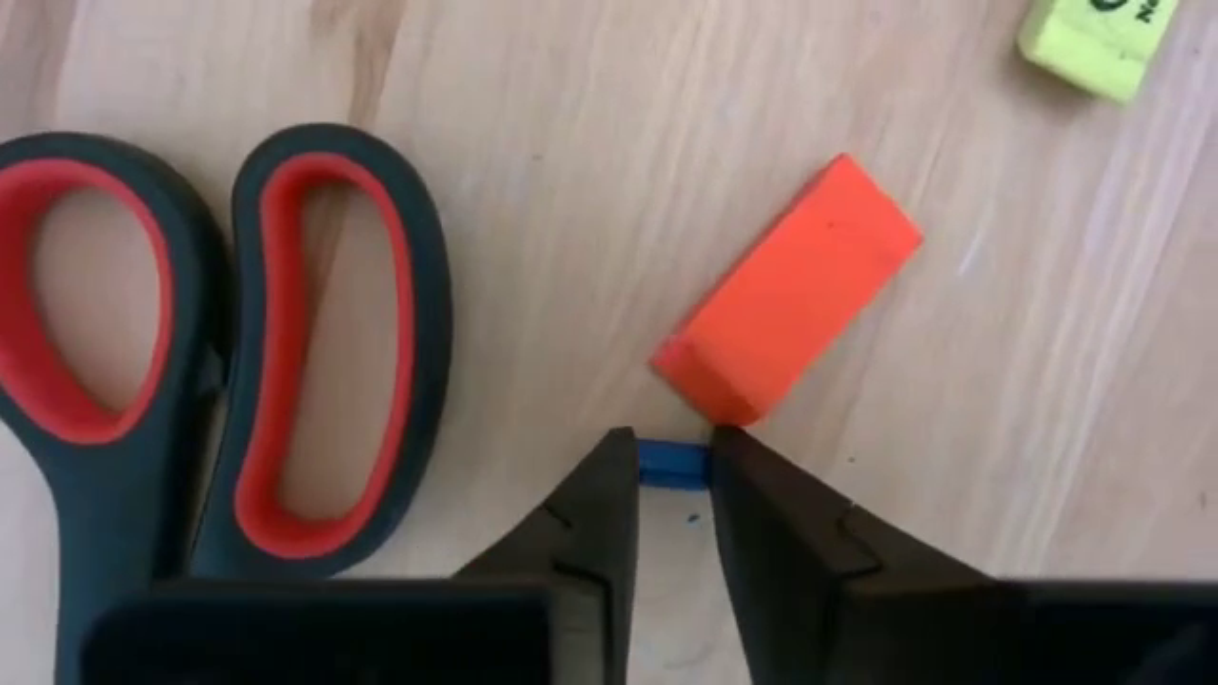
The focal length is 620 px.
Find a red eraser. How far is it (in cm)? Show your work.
Pixel: (790, 286)
Edge pixels: (693, 404), (885, 192)
Apparent size = √((885 − 693)² + (404 − 192)²) = 286 px
True size ≈ 4.5 cm
Depth = focal length × true size ÷ apparent size = 620 × 4.5 ÷ 286 = 9.8 cm
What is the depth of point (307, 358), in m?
0.10
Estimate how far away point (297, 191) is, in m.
0.09
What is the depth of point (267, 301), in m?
0.09
